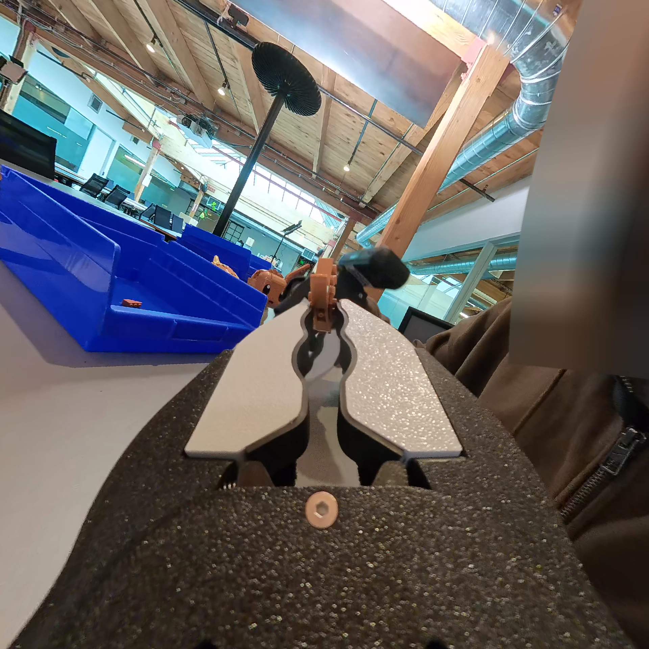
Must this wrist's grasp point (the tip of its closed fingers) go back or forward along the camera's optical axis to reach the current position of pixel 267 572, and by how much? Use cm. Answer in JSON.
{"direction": "back", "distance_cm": 10.2}

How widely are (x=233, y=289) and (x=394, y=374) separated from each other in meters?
0.395

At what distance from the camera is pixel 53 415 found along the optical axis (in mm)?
170

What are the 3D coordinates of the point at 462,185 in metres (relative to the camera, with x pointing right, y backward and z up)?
(2.009, -3.972, 2.034)

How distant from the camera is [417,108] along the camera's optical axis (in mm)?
1952

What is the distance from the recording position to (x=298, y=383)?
81mm

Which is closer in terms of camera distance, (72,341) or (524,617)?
(524,617)

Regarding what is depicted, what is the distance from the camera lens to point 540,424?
26.9cm

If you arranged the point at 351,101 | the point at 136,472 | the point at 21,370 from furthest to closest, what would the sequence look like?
the point at 351,101 > the point at 21,370 > the point at 136,472

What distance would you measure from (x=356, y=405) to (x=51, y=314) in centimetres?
34.7

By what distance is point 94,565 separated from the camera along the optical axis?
4.6cm

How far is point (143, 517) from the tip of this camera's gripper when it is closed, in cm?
10.8

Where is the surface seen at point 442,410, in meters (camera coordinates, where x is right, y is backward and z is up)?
(0.032, -0.073, -0.023)

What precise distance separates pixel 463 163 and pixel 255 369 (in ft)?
10.153

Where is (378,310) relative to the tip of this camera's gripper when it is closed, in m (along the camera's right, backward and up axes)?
(0.078, -0.241, 0.010)

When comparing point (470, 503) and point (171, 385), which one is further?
point (171, 385)

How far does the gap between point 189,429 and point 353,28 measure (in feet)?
8.854

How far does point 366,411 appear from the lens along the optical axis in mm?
73

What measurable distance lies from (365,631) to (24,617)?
5.29 inches

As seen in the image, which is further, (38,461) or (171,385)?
(171,385)

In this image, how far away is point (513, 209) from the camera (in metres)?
2.933

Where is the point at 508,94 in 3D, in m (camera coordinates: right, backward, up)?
(1.533, -2.263, 1.909)

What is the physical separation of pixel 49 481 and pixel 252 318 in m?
0.291

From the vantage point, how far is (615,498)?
0.199 m

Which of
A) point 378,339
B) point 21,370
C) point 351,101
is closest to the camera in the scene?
point 378,339

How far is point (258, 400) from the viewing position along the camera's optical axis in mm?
76

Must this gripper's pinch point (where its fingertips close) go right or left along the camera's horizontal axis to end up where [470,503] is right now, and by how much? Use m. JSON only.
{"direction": "right", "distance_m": 0.030}
